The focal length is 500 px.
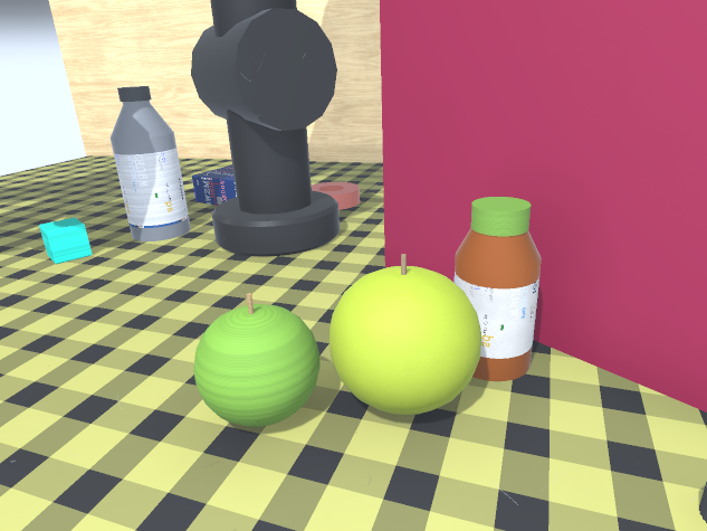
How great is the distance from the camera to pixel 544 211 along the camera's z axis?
0.951ft

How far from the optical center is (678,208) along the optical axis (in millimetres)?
236

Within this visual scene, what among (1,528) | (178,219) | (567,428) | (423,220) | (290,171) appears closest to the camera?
(1,528)

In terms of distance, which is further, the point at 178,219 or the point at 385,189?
the point at 178,219

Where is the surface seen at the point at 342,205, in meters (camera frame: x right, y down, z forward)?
(-0.014, -0.074, 0.619)

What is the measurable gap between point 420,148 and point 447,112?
0.03 m

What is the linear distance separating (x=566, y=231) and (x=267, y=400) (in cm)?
18.6

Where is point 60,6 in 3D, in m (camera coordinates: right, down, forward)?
(-0.579, -0.512, 0.995)

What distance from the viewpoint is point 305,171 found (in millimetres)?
497

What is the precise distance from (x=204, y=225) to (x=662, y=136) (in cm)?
47.2

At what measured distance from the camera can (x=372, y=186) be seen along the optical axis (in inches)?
28.67

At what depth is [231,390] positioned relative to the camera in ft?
0.74

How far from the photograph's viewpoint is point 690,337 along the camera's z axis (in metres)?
0.25

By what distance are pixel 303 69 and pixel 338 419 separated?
12.31 inches

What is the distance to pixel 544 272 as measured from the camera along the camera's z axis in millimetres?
301

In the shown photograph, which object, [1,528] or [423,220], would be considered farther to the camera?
[423,220]

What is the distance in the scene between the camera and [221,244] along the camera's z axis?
0.50 m
